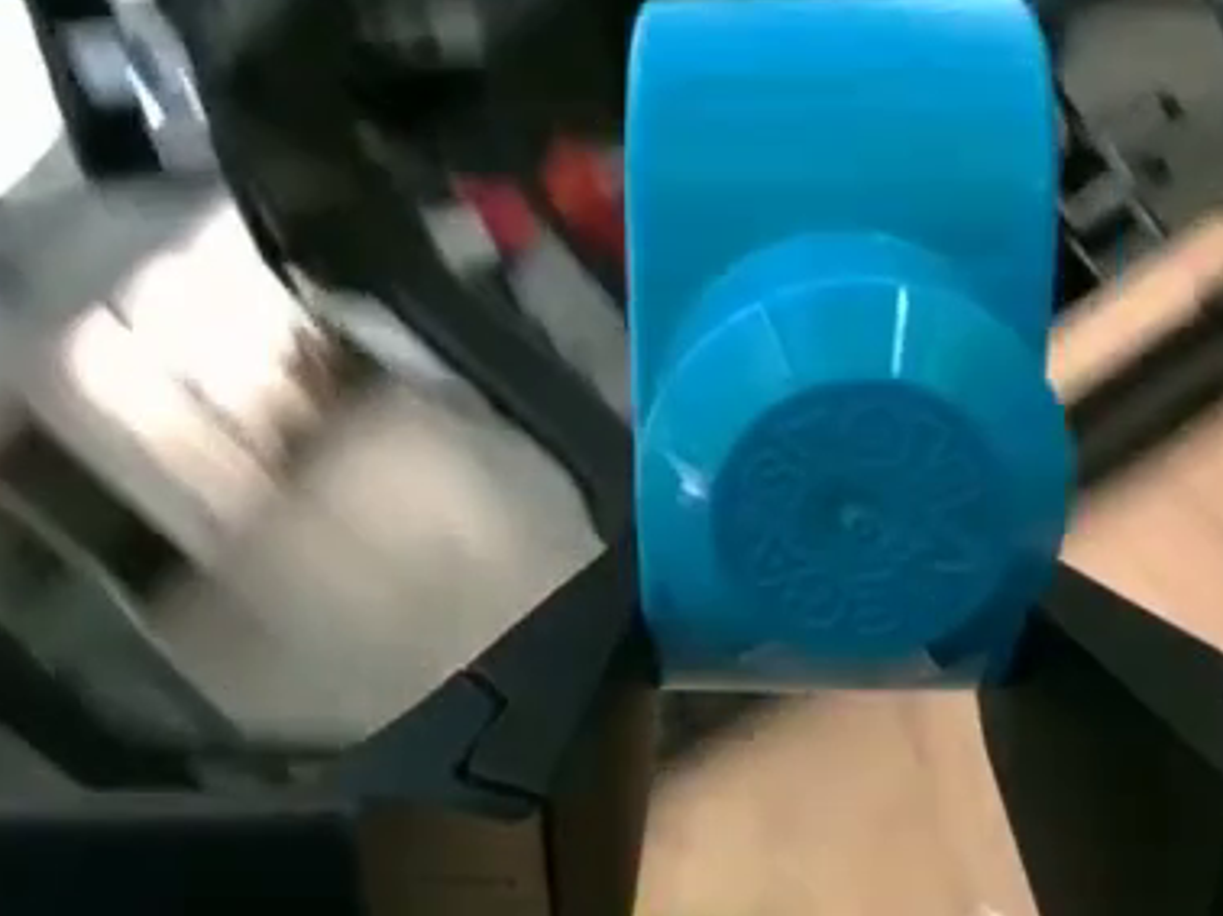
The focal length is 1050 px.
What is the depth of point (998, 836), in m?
0.446
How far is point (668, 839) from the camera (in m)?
0.594
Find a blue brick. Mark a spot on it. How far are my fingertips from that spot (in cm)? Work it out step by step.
Where the fingertips would meet: at (808, 576), depth ≈ 10.9 cm
Blue brick: at (839, 341), depth ≈ 7.0 cm
Forward = object depth − fingertip depth = 7.0 − 10.9 = -3.9 cm
Right of the fingertips ≈ -0.2 cm
Down from the fingertips ≈ -2.2 cm
Straight-line distance = √(forward² + right² + down²) = √((-3.9)² + (-0.2)² + (-2.2)²) = 4.5 cm
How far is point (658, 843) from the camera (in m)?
0.598
